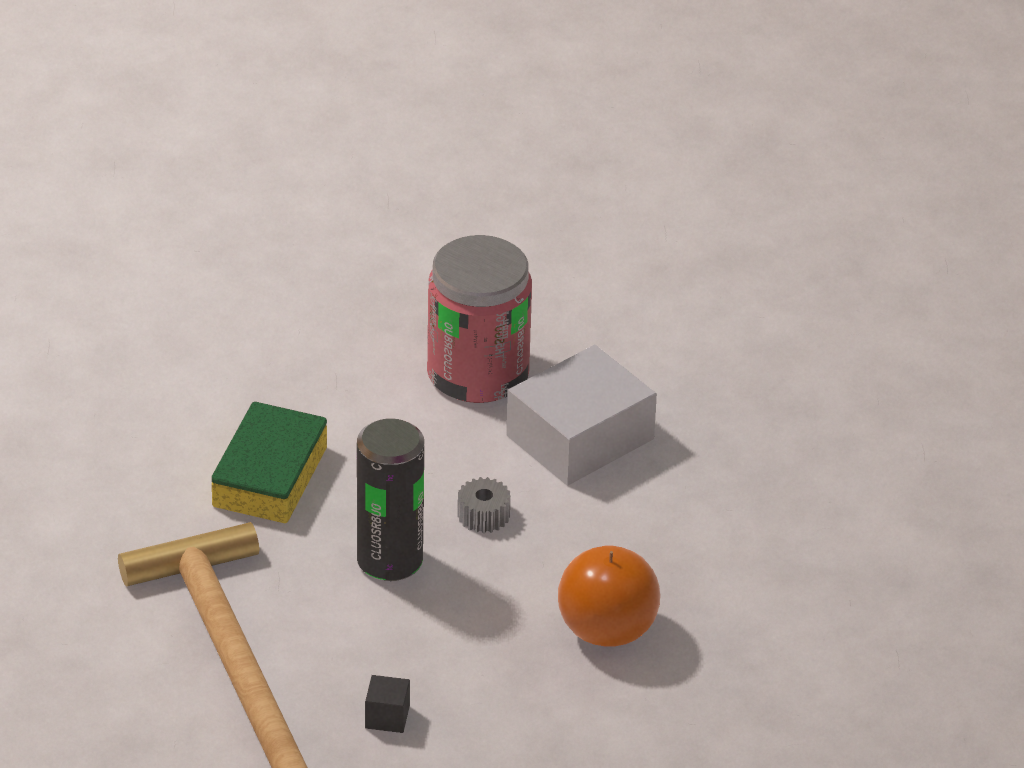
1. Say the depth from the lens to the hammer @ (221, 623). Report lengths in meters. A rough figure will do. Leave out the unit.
3.3
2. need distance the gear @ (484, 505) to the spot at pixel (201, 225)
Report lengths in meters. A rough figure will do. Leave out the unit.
0.5
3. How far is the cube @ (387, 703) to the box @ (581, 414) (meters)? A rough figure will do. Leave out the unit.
0.3
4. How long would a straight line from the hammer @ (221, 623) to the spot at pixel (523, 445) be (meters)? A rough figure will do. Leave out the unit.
0.3
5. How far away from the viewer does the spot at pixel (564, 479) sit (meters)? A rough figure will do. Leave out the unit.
3.5
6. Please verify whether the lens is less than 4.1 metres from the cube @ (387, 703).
Yes
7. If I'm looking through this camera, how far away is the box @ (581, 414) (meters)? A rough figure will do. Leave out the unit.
3.5
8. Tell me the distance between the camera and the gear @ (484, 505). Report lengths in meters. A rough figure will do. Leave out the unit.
3.4
